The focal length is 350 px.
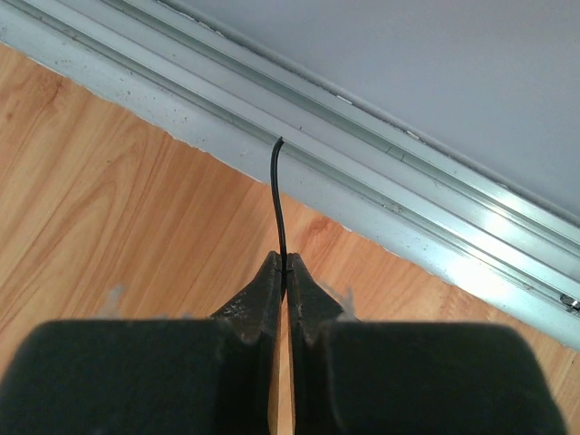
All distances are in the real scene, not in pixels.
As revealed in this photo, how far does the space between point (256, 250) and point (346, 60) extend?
14.2 cm

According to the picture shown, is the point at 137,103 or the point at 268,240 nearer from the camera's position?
the point at 268,240

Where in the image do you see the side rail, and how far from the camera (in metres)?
[390, 195], 0.210 metres

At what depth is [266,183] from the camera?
19.2 cm

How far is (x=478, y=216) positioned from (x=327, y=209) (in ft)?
0.34

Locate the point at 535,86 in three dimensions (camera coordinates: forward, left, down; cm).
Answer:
(21.2, -15.1, -7.8)

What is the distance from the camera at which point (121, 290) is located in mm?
192

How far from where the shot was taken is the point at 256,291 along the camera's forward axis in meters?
0.10

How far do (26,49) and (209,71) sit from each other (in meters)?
0.11

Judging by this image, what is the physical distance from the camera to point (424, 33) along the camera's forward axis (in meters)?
0.22

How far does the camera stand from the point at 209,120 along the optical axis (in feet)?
0.70

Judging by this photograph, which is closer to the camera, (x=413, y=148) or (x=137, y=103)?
(x=137, y=103)

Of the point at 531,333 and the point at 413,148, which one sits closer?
the point at 531,333

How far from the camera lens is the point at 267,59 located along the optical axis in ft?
0.81

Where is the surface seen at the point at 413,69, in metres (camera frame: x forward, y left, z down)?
(0.227, -0.082, -0.094)

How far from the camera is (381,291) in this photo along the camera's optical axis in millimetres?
188

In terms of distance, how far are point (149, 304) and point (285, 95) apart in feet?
0.52

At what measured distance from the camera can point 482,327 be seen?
0.112 feet
